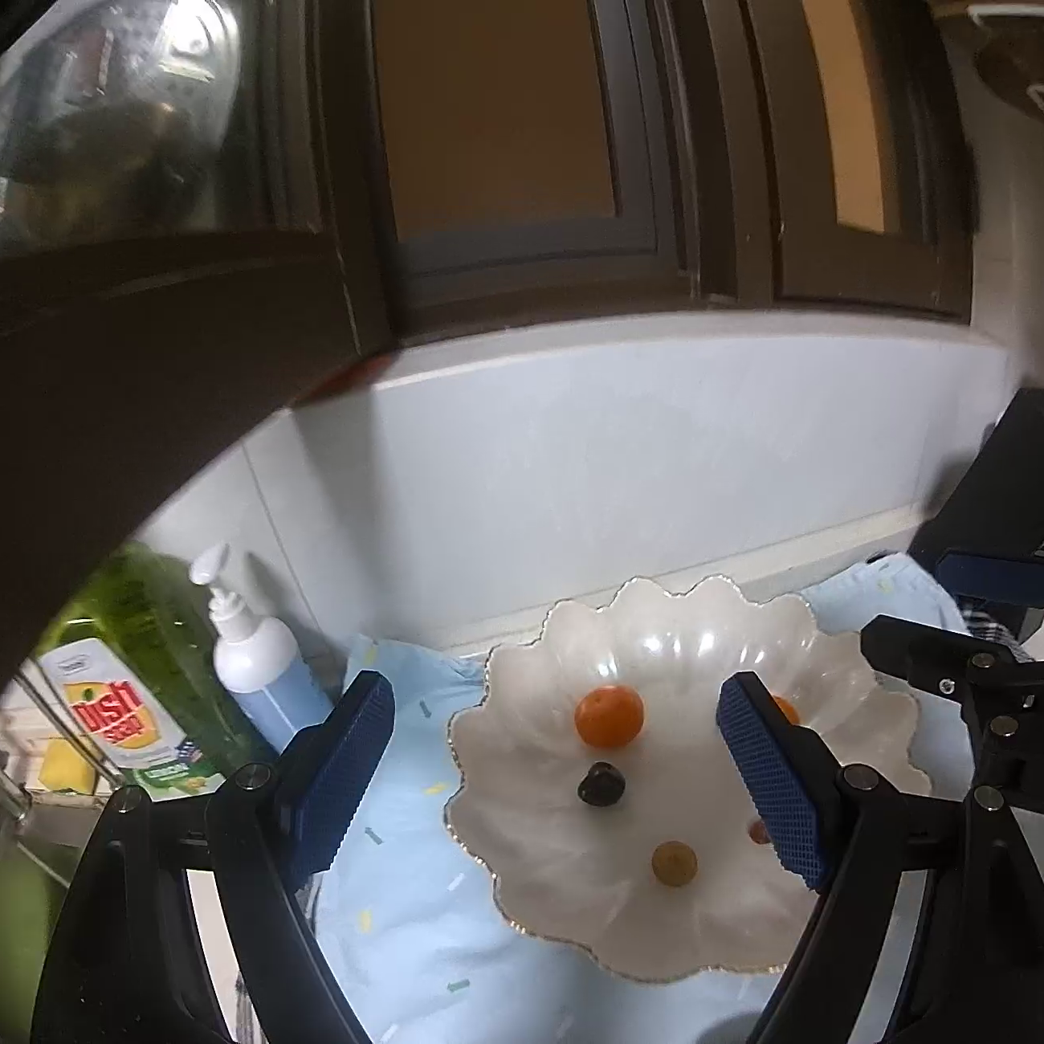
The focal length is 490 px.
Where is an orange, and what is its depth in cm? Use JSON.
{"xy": [609, 715], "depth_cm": 30.3}
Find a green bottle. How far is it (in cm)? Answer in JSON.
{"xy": [149, 661], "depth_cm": 19.7}
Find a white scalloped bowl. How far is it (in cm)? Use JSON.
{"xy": [568, 868], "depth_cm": 23.8}
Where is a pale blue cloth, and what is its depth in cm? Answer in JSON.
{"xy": [422, 951], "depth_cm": 20.2}
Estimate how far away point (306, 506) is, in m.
0.28
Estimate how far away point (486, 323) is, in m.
0.33
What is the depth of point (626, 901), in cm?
21.7
